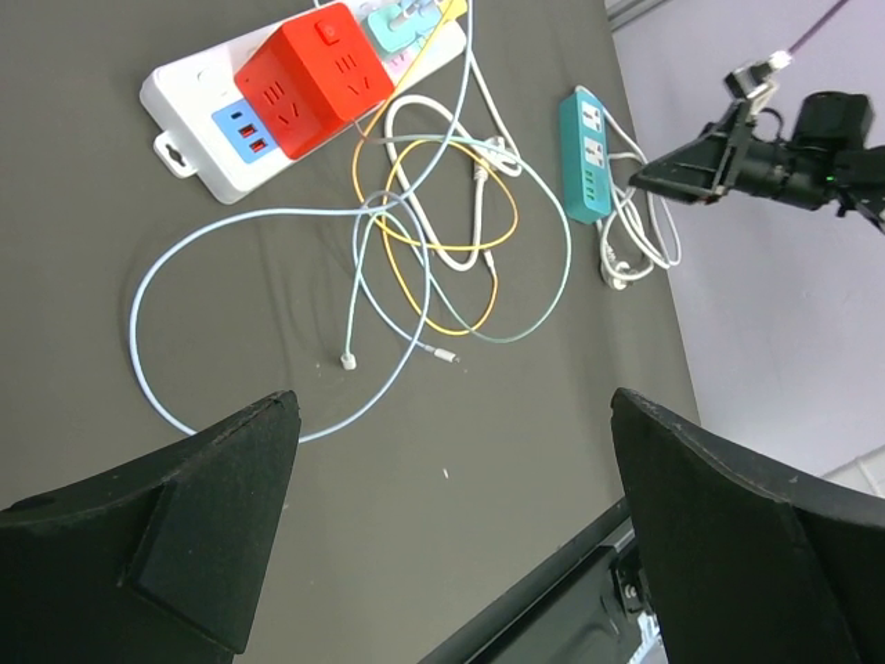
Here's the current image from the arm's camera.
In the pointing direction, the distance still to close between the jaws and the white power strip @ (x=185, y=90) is two hundred fifteen millimetres.
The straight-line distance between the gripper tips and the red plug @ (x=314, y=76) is two hundred thirty millimetres.
